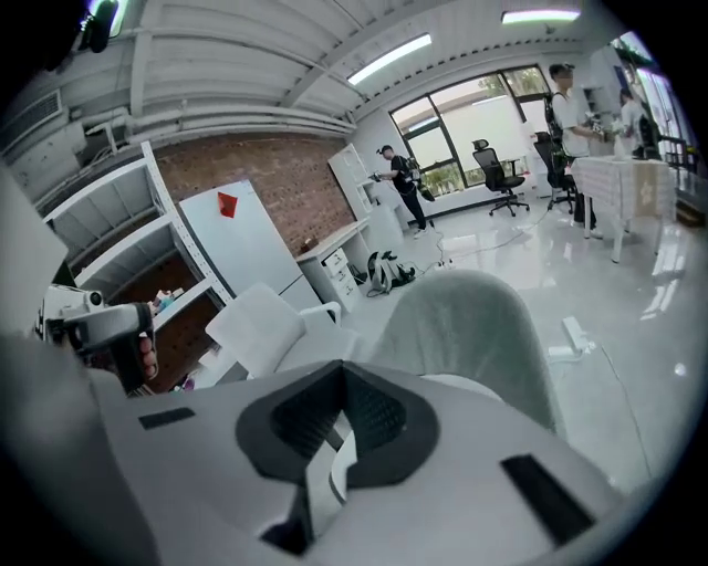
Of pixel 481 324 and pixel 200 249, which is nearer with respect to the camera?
pixel 481 324

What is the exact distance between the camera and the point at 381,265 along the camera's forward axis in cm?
168.4

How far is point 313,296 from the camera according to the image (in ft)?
4.54

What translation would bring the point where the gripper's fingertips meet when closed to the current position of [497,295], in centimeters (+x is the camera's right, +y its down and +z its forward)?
(27.2, -3.1, 12.7)

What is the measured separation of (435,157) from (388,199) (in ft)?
4.37

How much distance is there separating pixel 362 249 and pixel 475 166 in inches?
117.07

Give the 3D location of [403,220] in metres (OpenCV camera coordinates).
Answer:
(1.237, -1.348, 3.363)

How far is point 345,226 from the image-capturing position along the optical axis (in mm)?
2549

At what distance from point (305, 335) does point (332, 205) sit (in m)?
2.20

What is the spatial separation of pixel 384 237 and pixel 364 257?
87.8 cm

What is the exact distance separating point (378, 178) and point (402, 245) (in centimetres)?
115.2

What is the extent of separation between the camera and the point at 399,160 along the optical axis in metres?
2.15

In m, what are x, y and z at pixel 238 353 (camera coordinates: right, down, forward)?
(-0.567, 0.372, 0.761)

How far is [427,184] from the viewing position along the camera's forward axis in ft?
10.10

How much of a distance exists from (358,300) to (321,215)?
1397 mm

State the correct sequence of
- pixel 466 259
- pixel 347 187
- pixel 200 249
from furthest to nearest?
pixel 347 187 > pixel 466 259 > pixel 200 249

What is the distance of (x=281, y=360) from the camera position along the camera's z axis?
95.2 centimetres

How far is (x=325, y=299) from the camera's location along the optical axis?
1.80 metres

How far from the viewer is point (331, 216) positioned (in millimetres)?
2531

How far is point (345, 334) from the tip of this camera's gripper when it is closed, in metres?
0.84

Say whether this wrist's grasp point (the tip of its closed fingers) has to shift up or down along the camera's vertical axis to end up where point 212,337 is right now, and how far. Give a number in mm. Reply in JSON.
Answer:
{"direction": "down", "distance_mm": 223}

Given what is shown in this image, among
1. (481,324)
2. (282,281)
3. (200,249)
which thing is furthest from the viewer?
(282,281)

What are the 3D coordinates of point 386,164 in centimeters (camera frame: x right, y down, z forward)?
(87.1, -253.1, 306.2)

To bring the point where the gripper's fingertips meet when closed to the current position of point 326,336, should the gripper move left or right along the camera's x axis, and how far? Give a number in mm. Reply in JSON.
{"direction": "left", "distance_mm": 105}

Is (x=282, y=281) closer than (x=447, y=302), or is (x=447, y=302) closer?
(x=447, y=302)

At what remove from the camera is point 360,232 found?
2054mm

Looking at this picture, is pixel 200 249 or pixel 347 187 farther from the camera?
pixel 347 187
